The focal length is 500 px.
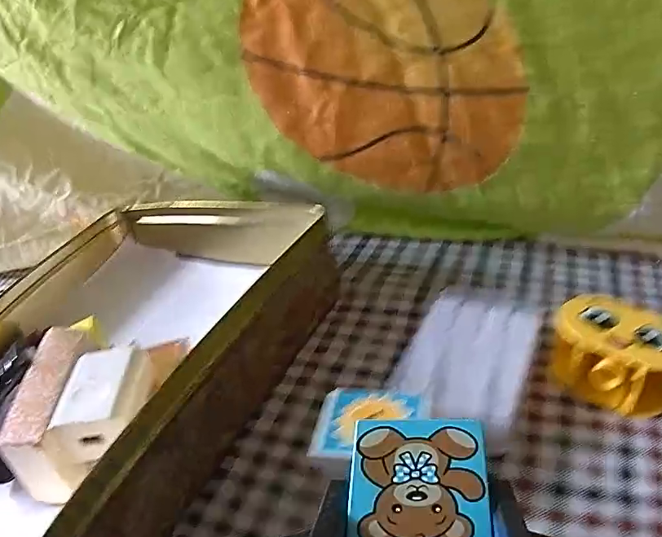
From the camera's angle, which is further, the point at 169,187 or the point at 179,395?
the point at 169,187

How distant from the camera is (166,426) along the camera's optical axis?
0.169m

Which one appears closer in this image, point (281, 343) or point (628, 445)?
point (628, 445)

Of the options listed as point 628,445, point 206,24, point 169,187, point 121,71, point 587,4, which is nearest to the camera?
point 628,445

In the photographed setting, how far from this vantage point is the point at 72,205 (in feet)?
1.253

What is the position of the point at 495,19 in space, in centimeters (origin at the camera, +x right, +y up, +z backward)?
(7.5, 12.8, -22.0)

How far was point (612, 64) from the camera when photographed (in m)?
0.212

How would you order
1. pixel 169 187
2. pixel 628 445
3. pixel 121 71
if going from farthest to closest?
pixel 169 187 > pixel 121 71 > pixel 628 445

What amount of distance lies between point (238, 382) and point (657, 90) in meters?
0.251

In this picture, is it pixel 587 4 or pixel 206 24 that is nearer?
pixel 587 4

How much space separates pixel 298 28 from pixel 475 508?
0.243 meters

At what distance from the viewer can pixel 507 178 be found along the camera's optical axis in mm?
263

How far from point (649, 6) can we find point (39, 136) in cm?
42.8

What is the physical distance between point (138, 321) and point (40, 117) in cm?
20.6

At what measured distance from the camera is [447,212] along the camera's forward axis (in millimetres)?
301

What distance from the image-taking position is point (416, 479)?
100 mm

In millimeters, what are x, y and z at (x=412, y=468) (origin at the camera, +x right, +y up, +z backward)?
(17, -44, -102)

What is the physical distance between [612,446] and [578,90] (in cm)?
17.7

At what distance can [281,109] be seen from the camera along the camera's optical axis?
27.4cm

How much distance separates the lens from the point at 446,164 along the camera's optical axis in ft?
0.878

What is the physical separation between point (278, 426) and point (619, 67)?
0.243 m

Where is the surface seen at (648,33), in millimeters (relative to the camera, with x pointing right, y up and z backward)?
(150, 129, -197)

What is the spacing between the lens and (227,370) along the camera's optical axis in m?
0.201
